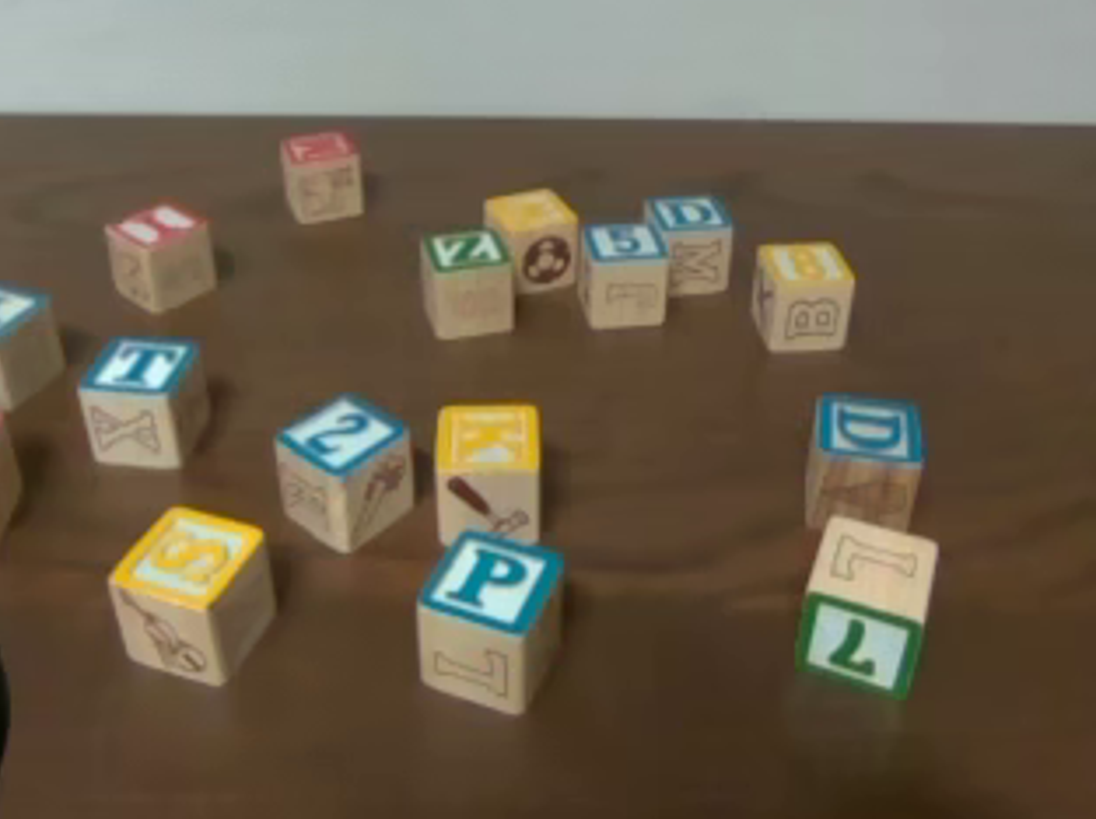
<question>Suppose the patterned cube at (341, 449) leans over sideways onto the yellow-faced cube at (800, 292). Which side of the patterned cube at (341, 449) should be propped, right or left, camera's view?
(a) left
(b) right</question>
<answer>b</answer>
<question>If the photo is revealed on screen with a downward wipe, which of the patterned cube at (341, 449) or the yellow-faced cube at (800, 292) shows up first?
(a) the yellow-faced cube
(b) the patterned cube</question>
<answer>a</answer>
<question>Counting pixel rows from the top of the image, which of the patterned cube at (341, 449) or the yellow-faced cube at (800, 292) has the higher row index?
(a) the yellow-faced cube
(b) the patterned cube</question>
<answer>b</answer>
